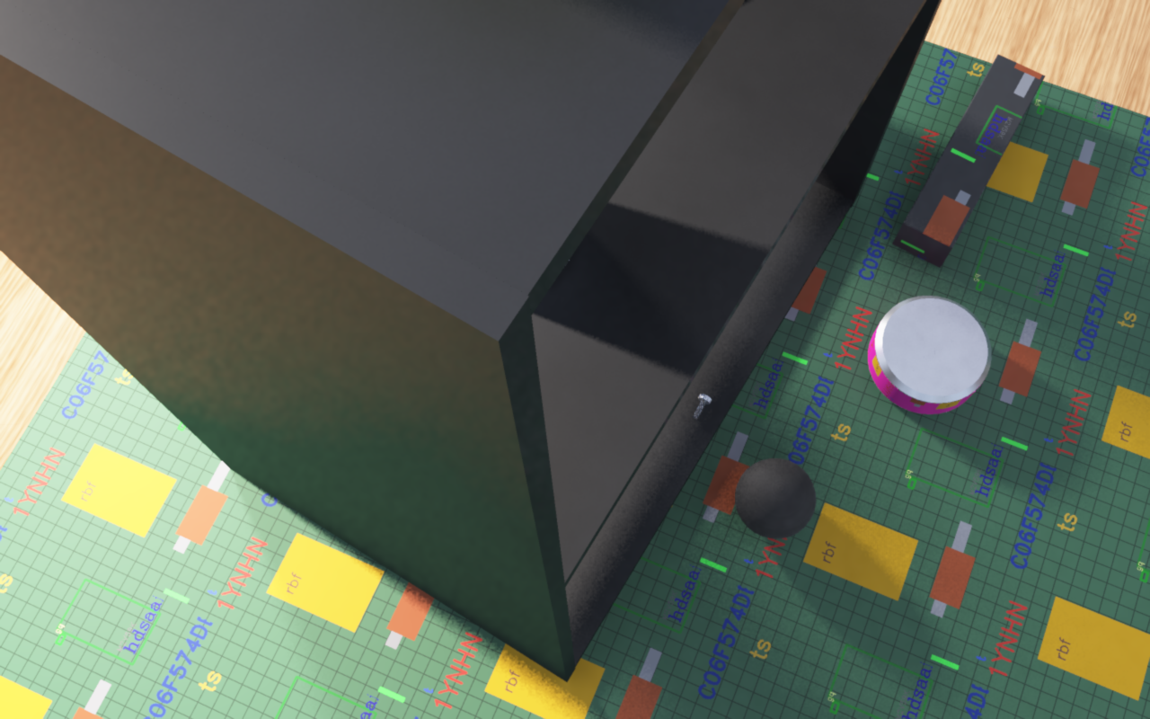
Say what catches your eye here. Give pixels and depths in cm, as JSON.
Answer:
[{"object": "can", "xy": [929, 355], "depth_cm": 88.2}, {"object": "box", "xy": [968, 161], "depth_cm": 93.6}]

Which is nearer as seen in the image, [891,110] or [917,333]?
[891,110]

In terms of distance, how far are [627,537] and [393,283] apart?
2.108ft

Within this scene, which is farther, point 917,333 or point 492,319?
point 917,333

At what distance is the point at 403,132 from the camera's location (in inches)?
9.85

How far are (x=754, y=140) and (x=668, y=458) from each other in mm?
327

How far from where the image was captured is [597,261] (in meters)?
0.59

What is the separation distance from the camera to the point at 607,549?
85.9cm

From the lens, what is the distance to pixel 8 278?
172.3cm

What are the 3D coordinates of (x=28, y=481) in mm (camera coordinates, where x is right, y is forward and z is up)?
(-406, 894, -90)

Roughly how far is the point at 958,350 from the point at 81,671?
66.7 cm

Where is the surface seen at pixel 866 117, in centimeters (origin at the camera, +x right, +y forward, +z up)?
(20.6, 85.3, 17.1)

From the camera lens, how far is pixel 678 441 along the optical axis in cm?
88.6

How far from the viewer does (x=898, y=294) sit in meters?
0.94

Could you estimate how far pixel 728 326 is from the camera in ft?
3.01

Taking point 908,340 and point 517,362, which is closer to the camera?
point 517,362

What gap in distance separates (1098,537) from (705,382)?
302mm

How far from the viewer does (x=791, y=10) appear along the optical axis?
0.64 meters
